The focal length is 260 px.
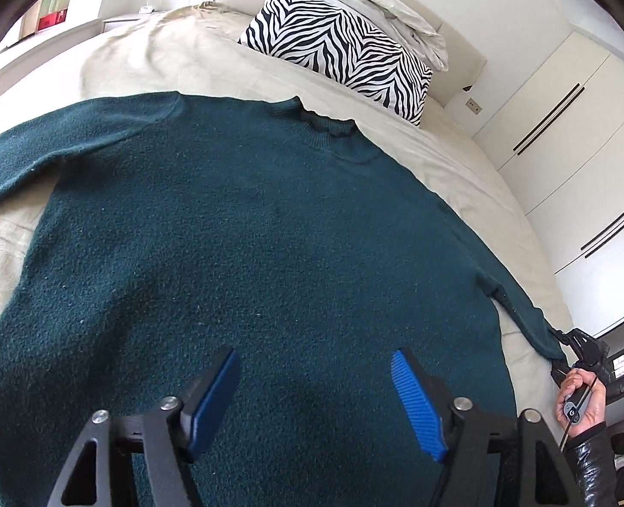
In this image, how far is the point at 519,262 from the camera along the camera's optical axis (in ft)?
1.606

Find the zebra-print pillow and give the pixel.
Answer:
(340, 47)

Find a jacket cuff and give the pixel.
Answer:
(587,435)

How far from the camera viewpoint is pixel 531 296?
0.429 metres

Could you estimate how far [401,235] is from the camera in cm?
27.1

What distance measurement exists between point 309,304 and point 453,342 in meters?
0.160

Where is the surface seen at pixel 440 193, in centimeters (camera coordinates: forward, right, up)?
(42.8, 23.0, 11.3)

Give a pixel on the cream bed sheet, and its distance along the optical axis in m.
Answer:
(456,163), 0.627 m

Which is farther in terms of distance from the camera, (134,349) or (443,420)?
(134,349)

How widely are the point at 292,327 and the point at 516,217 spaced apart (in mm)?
927

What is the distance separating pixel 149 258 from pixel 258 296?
72mm

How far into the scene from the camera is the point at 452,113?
1.865 metres

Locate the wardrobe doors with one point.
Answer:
(573, 163)

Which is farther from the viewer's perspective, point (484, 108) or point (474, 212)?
point (484, 108)

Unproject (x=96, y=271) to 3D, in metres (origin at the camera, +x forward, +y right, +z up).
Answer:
(0.115, -0.124, -0.007)

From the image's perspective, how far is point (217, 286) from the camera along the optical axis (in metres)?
0.150

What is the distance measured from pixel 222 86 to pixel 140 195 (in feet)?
0.831

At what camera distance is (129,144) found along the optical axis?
0.559 ft

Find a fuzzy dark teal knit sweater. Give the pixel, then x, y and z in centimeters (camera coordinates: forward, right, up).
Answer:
[238,257], at (16.7, -4.8, -0.2)

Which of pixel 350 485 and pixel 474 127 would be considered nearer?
pixel 350 485

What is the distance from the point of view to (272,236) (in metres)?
0.190

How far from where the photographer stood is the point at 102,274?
0.382ft
